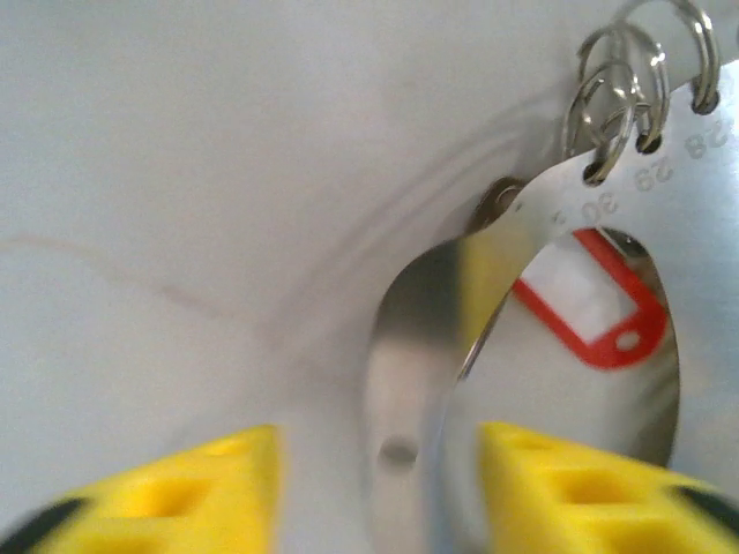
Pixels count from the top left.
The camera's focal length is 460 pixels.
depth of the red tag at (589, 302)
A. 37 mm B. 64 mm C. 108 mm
C
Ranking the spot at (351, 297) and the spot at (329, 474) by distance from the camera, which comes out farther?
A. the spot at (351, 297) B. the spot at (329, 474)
B
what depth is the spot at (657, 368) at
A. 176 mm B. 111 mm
B
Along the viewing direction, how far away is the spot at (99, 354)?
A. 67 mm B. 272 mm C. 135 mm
C
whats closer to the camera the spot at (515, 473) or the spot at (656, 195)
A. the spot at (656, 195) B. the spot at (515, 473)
B
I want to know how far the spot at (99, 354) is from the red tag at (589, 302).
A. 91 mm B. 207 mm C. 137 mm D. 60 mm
C
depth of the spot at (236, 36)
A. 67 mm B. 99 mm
B
